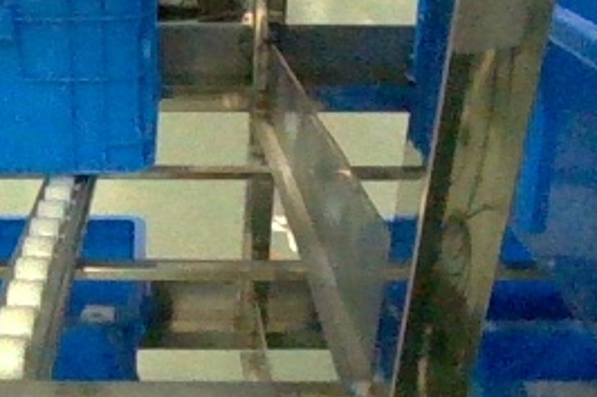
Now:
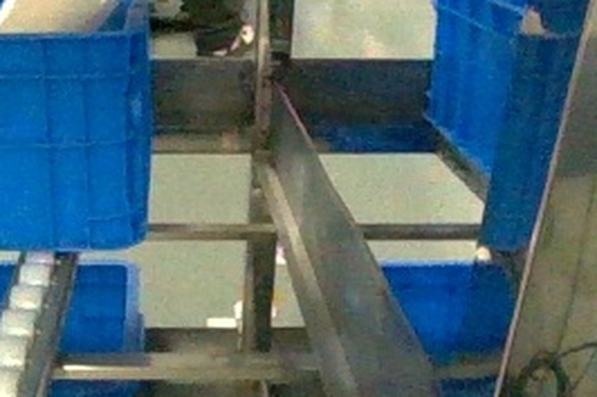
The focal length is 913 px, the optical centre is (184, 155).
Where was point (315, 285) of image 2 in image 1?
[302, 208]
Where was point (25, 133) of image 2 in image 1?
[50, 68]
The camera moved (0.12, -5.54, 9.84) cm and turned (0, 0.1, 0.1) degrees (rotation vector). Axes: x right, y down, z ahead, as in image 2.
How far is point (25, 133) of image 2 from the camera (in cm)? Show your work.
In image 1: (50, 68)
Lens distortion: small
Corrected for the turn = (50, 68) rotated by (0, -0.1, -0.1) degrees = (48, 68)
Parallax in y = 68 − 133 = -65 px
Pixels from centre = 68 − 155 = -87 px
Depth = (focal length × move down − pixels from centre × move ahead) ÷ parallax = (913 × (-5.54) − (-87) × 9.84) ÷ (-65) = (-5058.02 − (-856.08)) ÷ (-65) = -4201.94 ÷ (-65) = 64.6 cm
